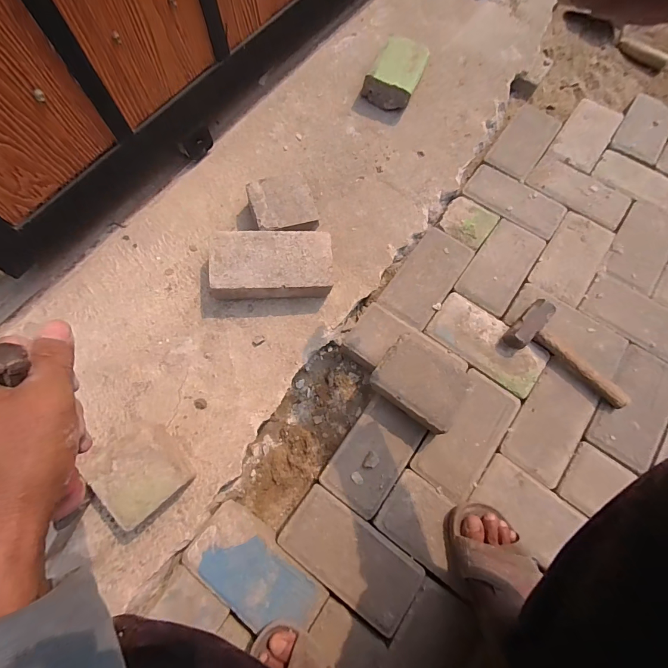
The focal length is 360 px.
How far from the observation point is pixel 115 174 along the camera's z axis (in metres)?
0.609

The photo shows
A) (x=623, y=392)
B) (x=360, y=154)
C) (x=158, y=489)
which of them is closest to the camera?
(x=158, y=489)

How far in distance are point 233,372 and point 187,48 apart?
0.525 meters

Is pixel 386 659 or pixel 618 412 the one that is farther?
pixel 618 412

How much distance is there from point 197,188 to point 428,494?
2.228 ft

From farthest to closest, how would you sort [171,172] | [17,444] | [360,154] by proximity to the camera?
[360,154]
[171,172]
[17,444]

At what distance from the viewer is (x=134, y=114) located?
546mm

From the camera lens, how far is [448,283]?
677 millimetres

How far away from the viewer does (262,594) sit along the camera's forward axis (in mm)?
519

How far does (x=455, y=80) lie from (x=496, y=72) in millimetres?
116

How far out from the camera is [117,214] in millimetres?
639

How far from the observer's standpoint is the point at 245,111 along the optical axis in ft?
2.388

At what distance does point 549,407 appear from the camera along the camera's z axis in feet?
2.007

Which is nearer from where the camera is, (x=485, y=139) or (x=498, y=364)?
(x=498, y=364)

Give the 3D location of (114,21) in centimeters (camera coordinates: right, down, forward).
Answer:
(-28.8, -40.9, 45.9)

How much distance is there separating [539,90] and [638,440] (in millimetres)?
856

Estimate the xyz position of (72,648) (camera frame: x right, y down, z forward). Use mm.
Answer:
(-139, 167, 190)

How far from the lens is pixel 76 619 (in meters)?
0.199

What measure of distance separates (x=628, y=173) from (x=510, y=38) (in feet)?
1.481

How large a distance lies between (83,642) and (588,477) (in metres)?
0.673

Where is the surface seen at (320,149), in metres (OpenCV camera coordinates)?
(-0.029, -0.383, 0.737)

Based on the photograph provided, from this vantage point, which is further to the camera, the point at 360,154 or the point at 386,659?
the point at 360,154

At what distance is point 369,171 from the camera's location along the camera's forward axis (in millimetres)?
741
